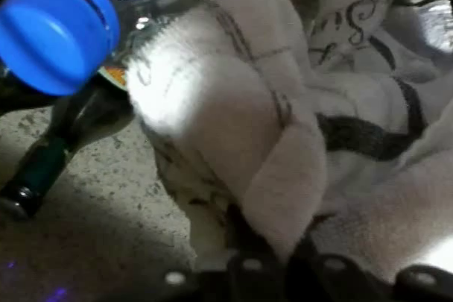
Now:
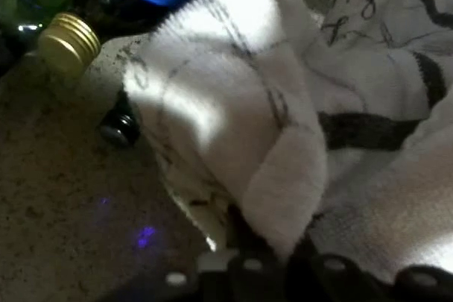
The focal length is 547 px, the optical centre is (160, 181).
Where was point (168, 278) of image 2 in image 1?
on the gripper
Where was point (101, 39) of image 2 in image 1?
out of view
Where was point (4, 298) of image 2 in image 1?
out of view
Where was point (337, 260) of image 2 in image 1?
on the gripper
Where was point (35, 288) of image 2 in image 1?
out of view
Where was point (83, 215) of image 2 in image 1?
out of view
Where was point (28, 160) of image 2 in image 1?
out of view
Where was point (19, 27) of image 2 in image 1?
out of view
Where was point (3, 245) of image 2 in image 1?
out of view
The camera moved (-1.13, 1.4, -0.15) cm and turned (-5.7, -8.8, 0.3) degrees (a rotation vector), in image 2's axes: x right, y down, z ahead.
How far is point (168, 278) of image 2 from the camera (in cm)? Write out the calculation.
Match in image 1: it moves with the camera, so can't triangulate
Depth ≈ 12.0 cm
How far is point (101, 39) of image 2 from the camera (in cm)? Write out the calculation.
Match in image 1: out of view, so can't triangulate
Depth ≈ 35.8 cm
